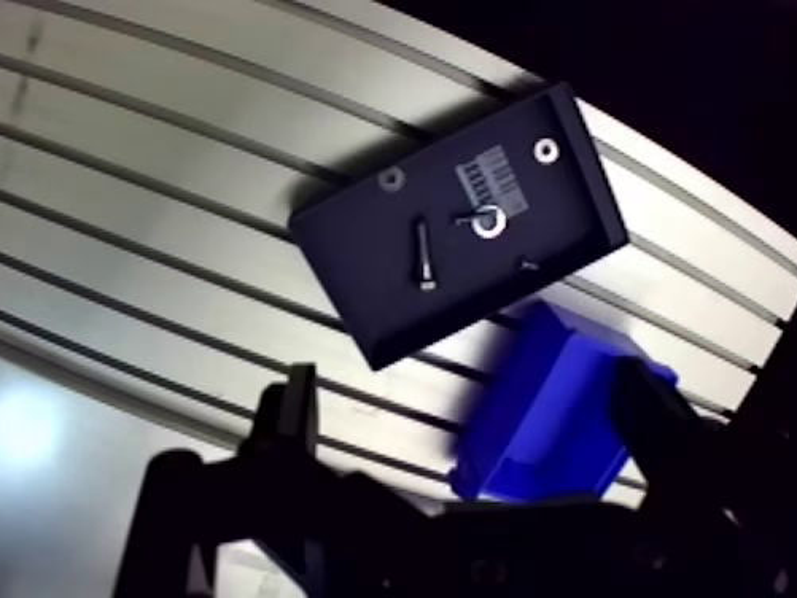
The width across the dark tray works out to 124mm.
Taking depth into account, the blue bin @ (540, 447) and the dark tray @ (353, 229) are 249mm apart.
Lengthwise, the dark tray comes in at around 210mm.
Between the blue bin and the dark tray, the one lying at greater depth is the blue bin.
